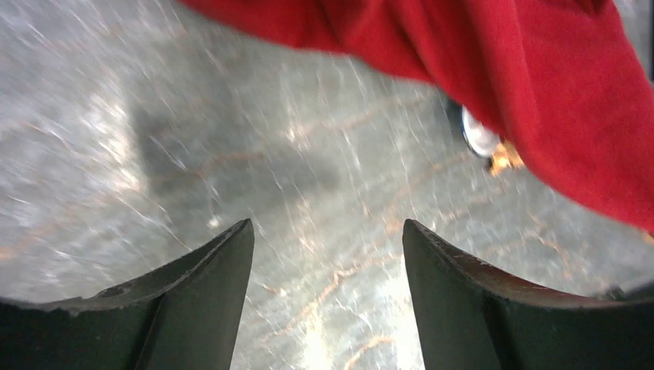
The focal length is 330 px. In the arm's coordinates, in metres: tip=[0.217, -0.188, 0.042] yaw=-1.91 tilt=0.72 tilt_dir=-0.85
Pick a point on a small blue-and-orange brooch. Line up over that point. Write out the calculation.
Small blue-and-orange brooch: at (481, 140)
Spot straight below the gripper: (304, 205)
Error right in the image ~ 0.101 m
Error up in the image ~ 0.032 m
Image right, in the arm's axes = (cos(yaw), sin(yaw)) = (cos(-1.91), sin(-1.91)) = (-0.333, -0.943)
Image up, in the arm's axes = (-sin(yaw), cos(yaw)) = (0.943, -0.333)
Move = error right * image right + error up * image up = 0.101 * (-0.333, -0.943) + 0.032 * (0.943, -0.333) = (-0.003, -0.106) m
Target = tip + move = (0.217, -0.188) + (-0.003, -0.106) = (0.214, -0.294) m
Length of the move = sqrt((-0.003)**2 + (-0.106)**2) = 0.106 m
Already lined up (within 0.02 m)? 0.106 >= 0.02, so no
